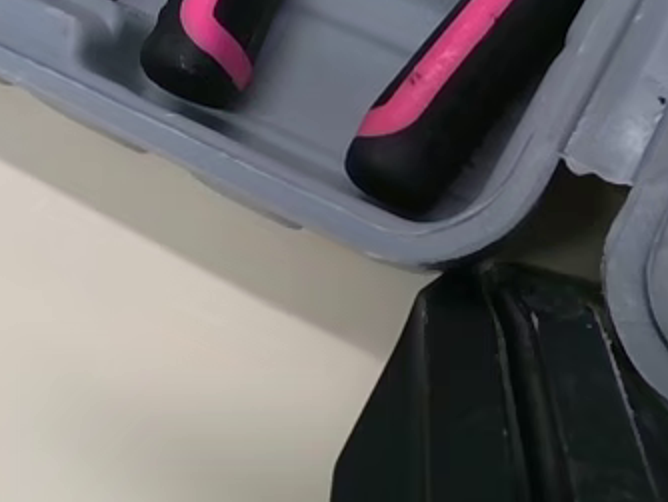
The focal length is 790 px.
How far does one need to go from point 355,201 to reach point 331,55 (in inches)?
1.14

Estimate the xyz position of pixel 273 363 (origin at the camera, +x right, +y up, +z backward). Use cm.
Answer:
(-0.8, -1.5, -10.5)

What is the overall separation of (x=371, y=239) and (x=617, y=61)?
0.031 metres

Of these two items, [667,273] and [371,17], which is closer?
[667,273]

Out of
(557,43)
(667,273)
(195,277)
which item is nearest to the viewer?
(667,273)

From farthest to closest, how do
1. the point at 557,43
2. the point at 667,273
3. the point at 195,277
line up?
the point at 195,277 → the point at 557,43 → the point at 667,273

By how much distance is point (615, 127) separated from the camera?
0.245 ft

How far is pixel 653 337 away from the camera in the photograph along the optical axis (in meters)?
0.069

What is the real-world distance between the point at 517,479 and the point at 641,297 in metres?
0.022

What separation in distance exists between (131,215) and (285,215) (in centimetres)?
3.6

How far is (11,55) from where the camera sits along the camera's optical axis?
0.104 meters

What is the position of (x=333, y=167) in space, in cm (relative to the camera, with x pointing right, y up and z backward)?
(0.0, 1.1, -10.1)

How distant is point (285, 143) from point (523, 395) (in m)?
0.049

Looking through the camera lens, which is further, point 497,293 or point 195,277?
point 195,277

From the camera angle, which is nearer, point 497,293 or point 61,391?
point 497,293

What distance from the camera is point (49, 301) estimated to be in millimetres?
115

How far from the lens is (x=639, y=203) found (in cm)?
7.2

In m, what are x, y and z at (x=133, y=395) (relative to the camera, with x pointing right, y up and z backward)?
(-0.026, -0.019, -0.109)

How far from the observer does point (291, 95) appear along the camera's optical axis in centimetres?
10.6

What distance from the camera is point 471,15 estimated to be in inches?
3.48

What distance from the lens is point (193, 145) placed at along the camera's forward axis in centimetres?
9.2

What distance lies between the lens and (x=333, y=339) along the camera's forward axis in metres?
0.103

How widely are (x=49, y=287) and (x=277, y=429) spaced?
3.9 centimetres
